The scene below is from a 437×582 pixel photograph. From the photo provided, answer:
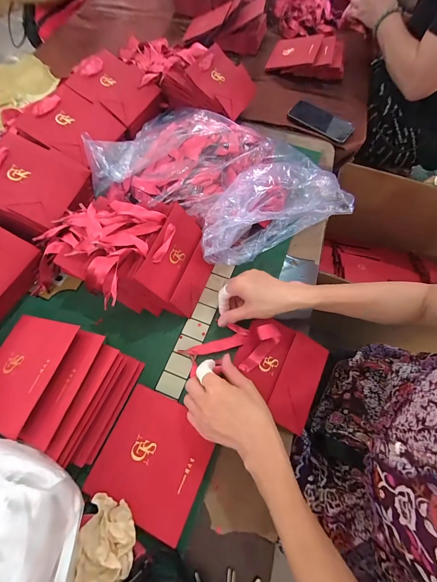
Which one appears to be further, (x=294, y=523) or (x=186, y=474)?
(x=186, y=474)

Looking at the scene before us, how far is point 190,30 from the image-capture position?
31.45 inches

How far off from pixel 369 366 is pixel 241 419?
0.31 metres

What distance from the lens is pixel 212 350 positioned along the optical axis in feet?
1.42

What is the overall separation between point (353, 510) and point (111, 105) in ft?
2.69

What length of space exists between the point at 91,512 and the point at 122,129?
65.1cm

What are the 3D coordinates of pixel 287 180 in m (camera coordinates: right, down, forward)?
(0.115, -0.183, 0.416)

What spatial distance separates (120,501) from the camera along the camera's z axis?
360 mm

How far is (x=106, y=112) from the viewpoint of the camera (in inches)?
20.46

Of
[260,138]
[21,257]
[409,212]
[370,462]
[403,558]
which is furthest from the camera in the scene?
[409,212]

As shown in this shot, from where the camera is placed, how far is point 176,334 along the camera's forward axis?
0.45 metres

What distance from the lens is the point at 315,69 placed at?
664 mm

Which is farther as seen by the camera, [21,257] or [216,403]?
[21,257]

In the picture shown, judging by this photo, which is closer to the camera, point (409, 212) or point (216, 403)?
point (216, 403)

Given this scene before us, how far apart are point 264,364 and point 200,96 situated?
1.876ft

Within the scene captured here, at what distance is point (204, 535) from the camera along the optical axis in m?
0.36

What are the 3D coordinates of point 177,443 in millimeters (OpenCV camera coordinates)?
(-56, 210, 383)

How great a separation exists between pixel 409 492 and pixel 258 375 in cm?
20.8

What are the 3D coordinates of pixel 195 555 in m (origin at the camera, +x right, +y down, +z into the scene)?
(-0.027, 0.326, 0.350)

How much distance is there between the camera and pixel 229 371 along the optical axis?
14.43 inches

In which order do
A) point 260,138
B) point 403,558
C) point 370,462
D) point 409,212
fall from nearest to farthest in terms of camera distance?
point 403,558 < point 370,462 < point 260,138 < point 409,212

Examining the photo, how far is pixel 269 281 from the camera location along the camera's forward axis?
390mm

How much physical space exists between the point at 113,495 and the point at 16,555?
11.4 centimetres
